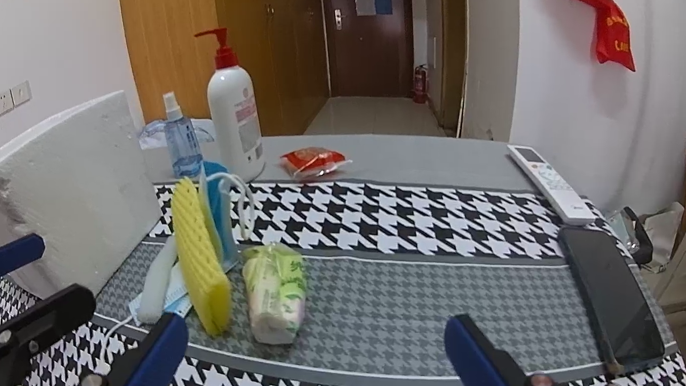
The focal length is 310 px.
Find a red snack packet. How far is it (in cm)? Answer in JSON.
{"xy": [305, 163], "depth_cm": 37.2}
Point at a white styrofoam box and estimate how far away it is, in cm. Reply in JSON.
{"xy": [71, 182], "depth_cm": 20.8}
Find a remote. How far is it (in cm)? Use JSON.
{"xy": [563, 198], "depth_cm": 27.1}
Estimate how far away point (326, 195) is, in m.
0.35
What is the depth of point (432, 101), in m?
2.92
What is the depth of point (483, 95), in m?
1.37
